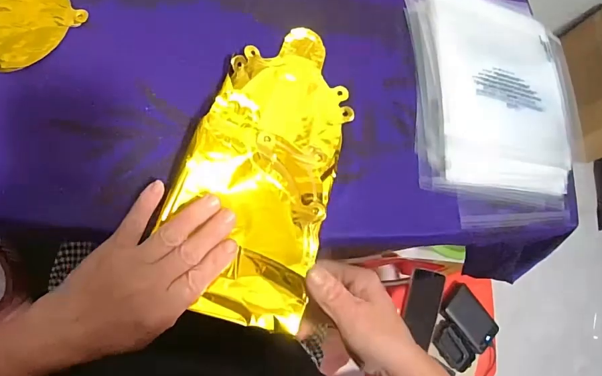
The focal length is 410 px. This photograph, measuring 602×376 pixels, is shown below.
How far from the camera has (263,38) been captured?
0.373m

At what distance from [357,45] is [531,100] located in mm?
235

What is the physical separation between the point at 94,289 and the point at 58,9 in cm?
26.9

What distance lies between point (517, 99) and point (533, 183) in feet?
0.325

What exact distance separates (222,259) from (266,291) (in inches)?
1.84

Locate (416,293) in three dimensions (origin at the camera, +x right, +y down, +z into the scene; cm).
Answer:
(22.5, 20.2, 75.1)

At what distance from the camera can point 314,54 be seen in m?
0.388

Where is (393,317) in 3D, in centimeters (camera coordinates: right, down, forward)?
(7.7, 10.5, 31.8)

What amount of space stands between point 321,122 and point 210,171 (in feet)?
0.380

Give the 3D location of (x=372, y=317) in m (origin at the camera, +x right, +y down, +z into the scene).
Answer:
(0.059, 0.101, 0.310)

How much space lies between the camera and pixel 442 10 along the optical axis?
1.390ft

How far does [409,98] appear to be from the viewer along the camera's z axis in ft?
1.355

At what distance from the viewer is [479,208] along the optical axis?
41.3 cm

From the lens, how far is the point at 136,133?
0.321 metres

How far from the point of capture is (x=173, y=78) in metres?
0.337

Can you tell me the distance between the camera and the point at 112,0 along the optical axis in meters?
0.338

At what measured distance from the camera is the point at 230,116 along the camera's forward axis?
1.085ft
